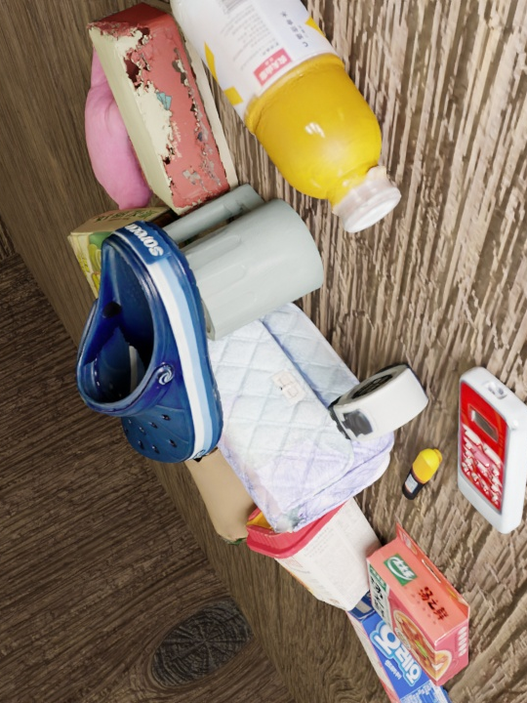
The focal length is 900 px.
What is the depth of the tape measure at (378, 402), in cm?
66.0
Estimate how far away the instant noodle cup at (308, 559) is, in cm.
96.8
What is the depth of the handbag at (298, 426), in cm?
78.7
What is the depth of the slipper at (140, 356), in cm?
69.7
